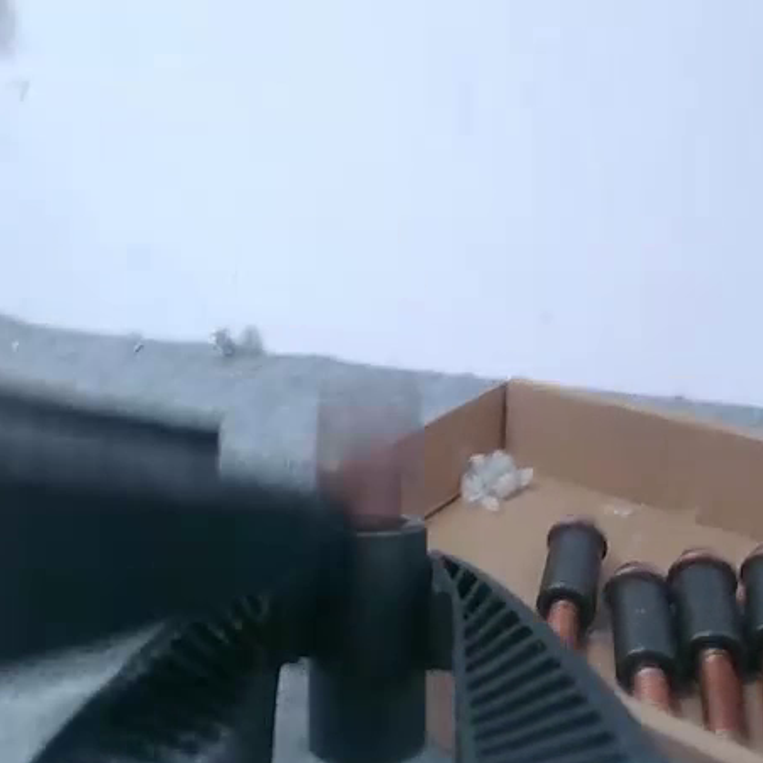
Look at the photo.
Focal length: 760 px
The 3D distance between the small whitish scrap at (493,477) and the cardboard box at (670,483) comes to 65 millimetres.
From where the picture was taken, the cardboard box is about 281 millimetres away.
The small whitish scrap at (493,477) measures 21 millimetres across.
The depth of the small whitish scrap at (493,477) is 298 millimetres.
